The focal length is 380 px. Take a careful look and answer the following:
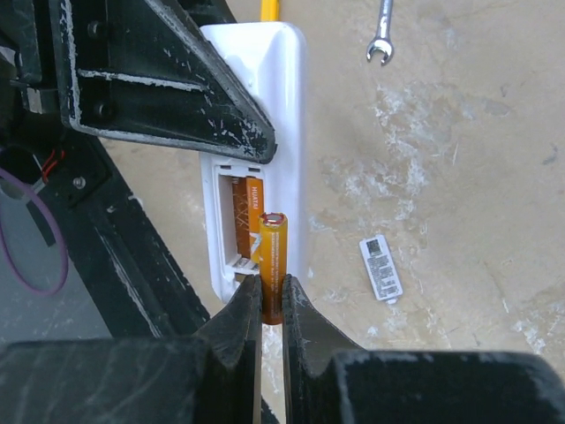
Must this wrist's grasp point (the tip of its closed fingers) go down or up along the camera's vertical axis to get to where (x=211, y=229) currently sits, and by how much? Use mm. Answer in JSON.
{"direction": "up", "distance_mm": 20}

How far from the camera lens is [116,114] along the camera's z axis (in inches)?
6.38

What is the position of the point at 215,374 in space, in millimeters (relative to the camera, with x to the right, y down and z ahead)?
(-7, 16, 38)

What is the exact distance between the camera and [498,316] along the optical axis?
12.61 inches

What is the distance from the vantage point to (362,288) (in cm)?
35.1

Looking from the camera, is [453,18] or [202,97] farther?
[453,18]

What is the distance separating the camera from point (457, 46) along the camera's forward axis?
353mm

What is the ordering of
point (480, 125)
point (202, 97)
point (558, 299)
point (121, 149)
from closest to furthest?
point (202, 97) < point (558, 299) < point (480, 125) < point (121, 149)

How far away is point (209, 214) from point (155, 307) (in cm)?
26.4

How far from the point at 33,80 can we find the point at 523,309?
1.203 feet

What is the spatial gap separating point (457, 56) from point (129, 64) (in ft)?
1.014

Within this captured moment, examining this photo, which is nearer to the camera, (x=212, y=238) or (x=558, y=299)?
(x=212, y=238)

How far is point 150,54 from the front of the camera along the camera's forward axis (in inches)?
5.84

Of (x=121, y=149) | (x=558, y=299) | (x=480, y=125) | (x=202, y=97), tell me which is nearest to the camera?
(x=202, y=97)

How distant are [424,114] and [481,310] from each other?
0.590 feet

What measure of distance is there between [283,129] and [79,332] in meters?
0.393

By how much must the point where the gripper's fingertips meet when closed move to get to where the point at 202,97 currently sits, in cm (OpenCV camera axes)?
(-2.8, -7.2, 0.0)

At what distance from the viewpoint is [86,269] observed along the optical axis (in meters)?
0.430

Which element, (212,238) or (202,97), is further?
(212,238)

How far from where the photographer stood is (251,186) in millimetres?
166

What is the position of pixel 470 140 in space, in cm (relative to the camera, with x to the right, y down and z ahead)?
(16.6, -6.4, 34.1)

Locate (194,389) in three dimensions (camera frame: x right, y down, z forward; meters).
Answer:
(-0.007, 0.014, 0.031)

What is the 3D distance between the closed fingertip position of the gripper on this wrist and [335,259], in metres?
0.220

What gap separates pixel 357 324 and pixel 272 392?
0.255m

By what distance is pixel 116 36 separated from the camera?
0.150 m

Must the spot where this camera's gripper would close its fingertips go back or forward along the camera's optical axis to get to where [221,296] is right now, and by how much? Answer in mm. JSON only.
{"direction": "forward", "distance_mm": 47}

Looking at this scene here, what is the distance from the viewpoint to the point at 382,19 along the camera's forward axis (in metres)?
0.371
